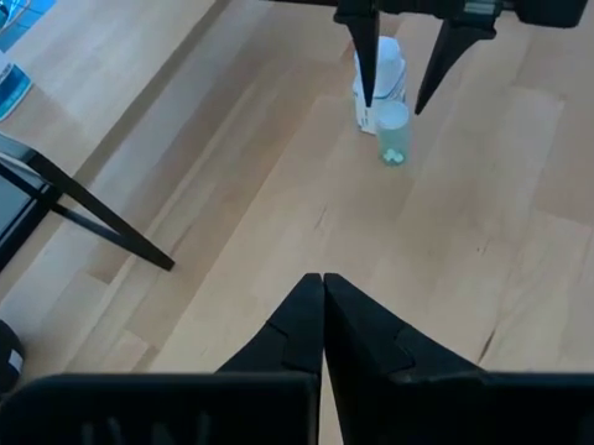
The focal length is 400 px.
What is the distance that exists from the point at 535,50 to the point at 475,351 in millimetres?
317

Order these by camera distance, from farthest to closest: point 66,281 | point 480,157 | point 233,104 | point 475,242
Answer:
point 233,104 > point 66,281 > point 480,157 > point 475,242

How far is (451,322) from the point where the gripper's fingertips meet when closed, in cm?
23.6

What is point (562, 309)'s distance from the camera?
0.974 feet

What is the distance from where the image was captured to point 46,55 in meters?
0.356

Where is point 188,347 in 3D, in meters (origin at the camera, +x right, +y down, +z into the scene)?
(-0.096, 0.111, 0.349)

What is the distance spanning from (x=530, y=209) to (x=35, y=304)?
48.6cm

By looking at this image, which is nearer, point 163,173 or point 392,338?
point 392,338

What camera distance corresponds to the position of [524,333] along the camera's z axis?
29.5 centimetres

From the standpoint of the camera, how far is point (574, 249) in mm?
315

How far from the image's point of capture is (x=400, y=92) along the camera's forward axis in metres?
0.386

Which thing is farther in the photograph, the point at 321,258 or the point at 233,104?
the point at 233,104

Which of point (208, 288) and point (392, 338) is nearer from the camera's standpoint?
point (392, 338)

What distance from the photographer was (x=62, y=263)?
42.8 centimetres

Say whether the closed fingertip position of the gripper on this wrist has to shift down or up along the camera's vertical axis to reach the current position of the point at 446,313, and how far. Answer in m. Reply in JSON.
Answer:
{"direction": "down", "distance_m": 0.051}

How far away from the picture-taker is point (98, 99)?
1.007 feet

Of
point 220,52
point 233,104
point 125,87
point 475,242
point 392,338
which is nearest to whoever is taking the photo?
point 392,338

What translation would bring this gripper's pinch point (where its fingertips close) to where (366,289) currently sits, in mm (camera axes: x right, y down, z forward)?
(52, 37, 228)

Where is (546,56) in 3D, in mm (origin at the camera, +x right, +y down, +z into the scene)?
(250, -167, 409)

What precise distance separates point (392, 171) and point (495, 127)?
104 millimetres

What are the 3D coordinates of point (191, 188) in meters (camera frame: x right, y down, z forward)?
(-0.117, -0.037, 0.437)

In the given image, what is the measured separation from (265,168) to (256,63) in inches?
6.68

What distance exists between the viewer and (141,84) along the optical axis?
30.4 centimetres

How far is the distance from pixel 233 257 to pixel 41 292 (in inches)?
8.63

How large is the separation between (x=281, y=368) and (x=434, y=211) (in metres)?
0.323

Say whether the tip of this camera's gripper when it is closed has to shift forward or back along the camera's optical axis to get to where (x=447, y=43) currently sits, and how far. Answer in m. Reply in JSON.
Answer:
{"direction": "forward", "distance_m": 0.164}

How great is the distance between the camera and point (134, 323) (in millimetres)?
373
